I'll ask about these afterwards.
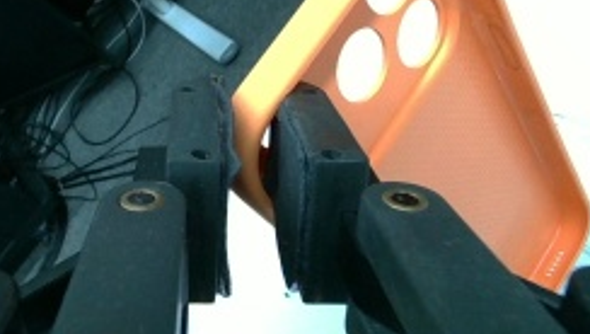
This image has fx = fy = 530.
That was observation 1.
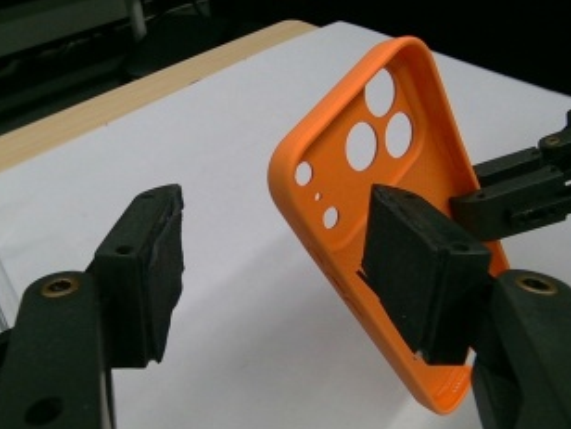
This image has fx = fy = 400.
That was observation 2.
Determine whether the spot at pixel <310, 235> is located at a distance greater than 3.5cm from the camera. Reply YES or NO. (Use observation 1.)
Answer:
YES
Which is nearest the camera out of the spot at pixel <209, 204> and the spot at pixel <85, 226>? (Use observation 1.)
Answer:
spot at pixel <209, 204>
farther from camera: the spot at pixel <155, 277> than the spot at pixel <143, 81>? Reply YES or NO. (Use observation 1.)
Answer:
NO
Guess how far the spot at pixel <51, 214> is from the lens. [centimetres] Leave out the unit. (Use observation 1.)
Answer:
140.9
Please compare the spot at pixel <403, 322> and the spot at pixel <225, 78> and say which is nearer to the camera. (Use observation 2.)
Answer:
spot at pixel <403, 322>
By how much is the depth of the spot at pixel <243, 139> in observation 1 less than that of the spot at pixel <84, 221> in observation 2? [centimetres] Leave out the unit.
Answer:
21.0
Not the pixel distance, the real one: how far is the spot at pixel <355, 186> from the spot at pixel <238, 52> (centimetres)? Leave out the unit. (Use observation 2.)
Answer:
50.1
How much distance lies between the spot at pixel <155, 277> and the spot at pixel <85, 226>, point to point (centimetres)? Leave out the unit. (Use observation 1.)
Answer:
142.7
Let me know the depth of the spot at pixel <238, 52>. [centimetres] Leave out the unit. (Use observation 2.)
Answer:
57.9
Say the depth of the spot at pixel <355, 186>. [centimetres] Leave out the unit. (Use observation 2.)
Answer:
14.2
